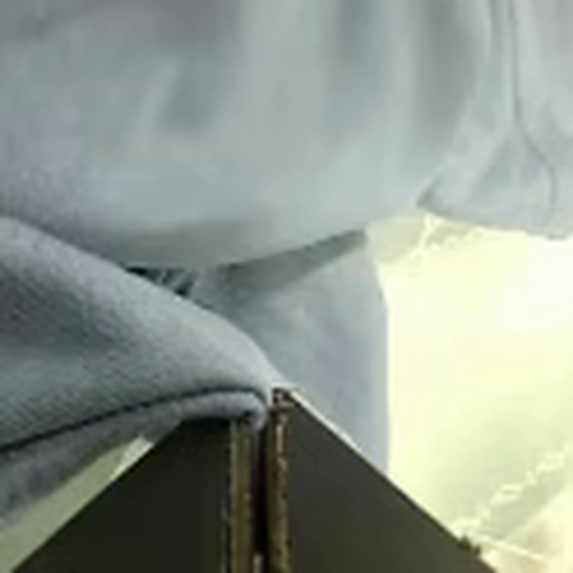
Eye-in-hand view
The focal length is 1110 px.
**Along the viewing direction, how far away is the spot at pixel [469, 279]?
1. 40.1 cm 2. 26.3 cm 3. 17.2 cm**
1.

**If I'm looking through this camera, how far away is the spot at pixel [413, 385]?
1. 62.9 cm 2. 103.1 cm 3. 38.4 cm**
3.

**Compute the depth of the spot at pixel [450, 224] in camera coordinates.
1. 38.5 cm 2. 18.3 cm 3. 81.0 cm 4. 170.4 cm**
1.

**Given the spot at pixel [510, 510] and the spot at pixel [413, 224], return the one closer to the camera.
1. the spot at pixel [510, 510] 2. the spot at pixel [413, 224]**
2.

